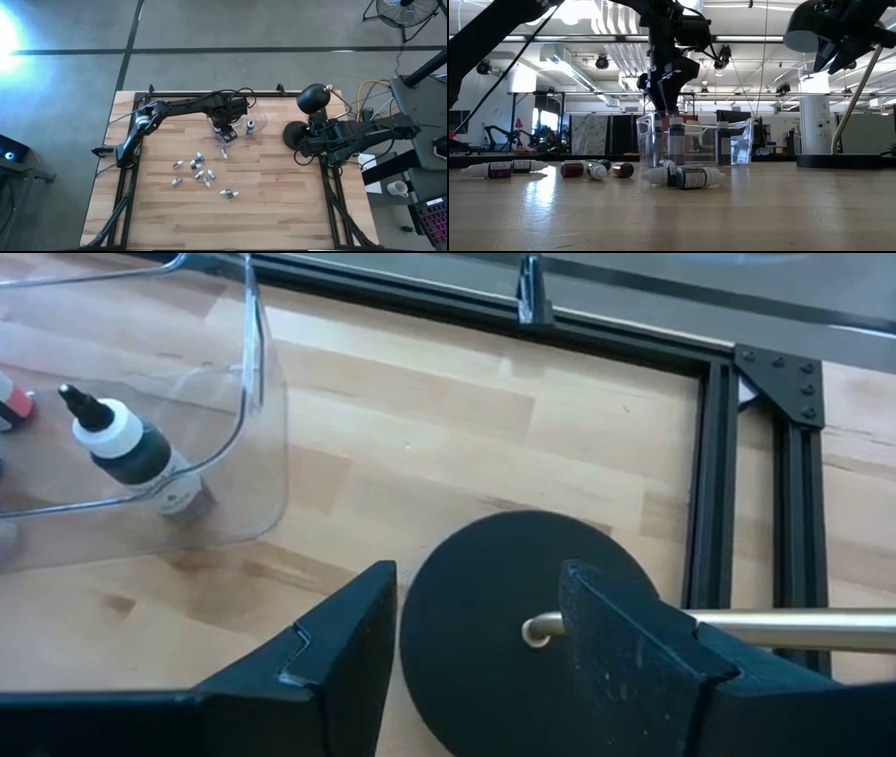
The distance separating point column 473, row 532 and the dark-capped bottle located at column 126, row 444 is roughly 0.19 metres.
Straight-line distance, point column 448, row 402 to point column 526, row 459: 0.07 metres.
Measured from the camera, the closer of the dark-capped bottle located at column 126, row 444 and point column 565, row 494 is the dark-capped bottle located at column 126, row 444.
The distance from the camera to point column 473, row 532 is 0.30 metres.
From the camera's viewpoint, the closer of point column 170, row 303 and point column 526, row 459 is point column 526, row 459.
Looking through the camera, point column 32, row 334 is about 0.40 metres away.
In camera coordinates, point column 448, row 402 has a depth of 0.38 metres.
